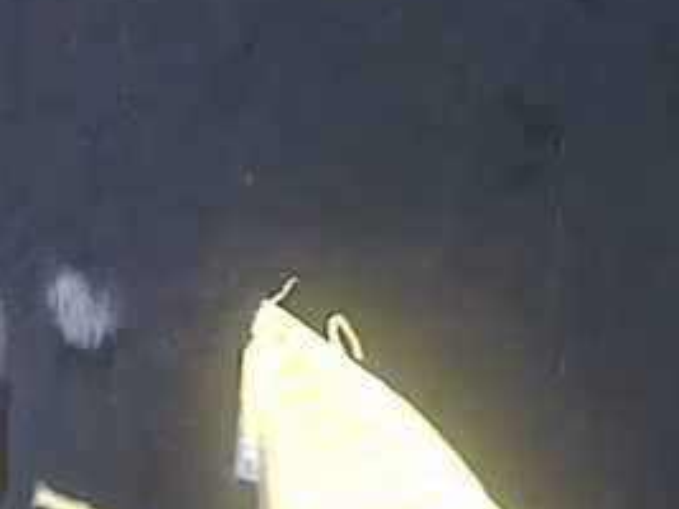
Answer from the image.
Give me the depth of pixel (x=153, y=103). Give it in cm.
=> 18.2 cm.
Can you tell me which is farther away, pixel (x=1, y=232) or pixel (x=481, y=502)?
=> Pixel (x=1, y=232).
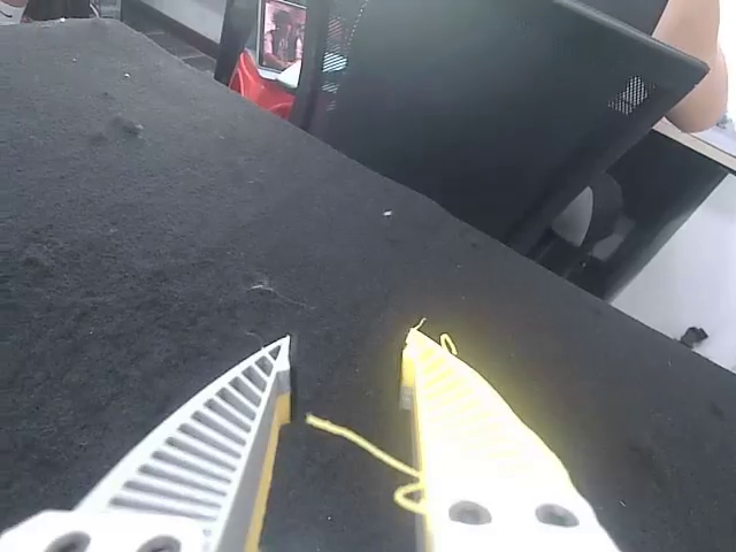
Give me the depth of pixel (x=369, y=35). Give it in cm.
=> 63.5 cm.
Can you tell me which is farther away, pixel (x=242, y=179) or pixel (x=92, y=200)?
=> Pixel (x=242, y=179).
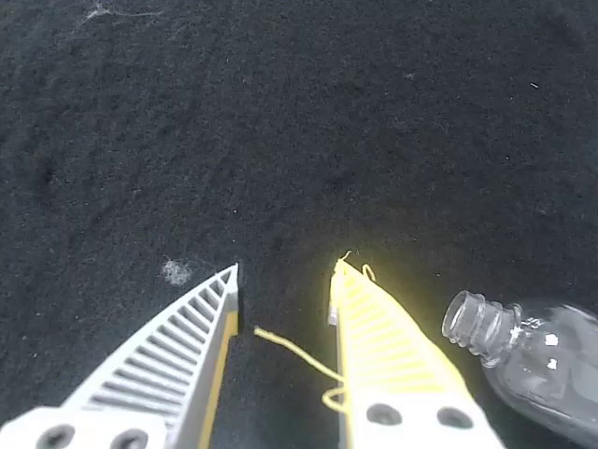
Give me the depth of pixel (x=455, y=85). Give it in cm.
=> 21.4 cm.
